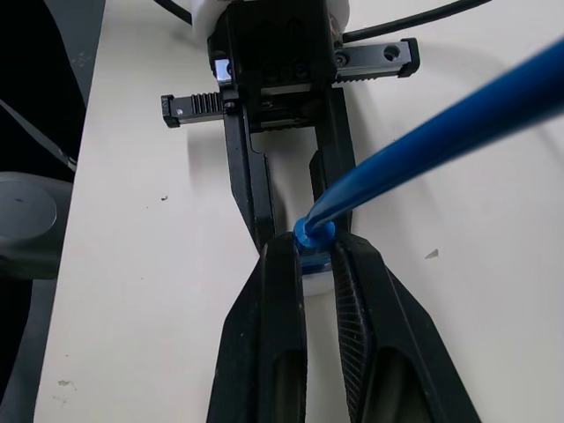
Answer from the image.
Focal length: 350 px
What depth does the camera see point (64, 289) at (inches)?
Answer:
It's roughly 6.0 in from the lens.
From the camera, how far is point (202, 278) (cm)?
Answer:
Depth: 14.9 cm.
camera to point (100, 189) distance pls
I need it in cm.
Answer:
I'd estimate 16.9 cm.
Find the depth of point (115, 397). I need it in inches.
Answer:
Approximately 5.3 in.
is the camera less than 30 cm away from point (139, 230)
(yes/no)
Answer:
Yes.
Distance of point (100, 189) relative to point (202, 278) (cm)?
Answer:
I'd say 6.9 cm.
